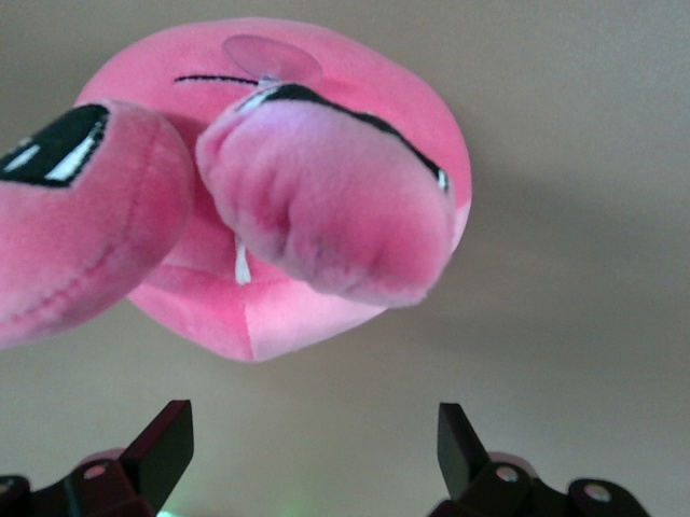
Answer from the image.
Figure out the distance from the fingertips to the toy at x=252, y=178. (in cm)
11.4 centimeters from the fingertips.
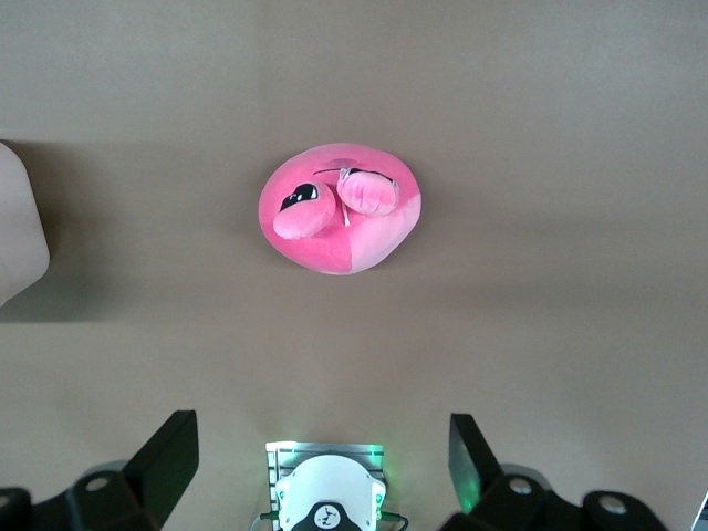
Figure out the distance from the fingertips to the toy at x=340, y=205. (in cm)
27.9 centimeters from the fingertips.
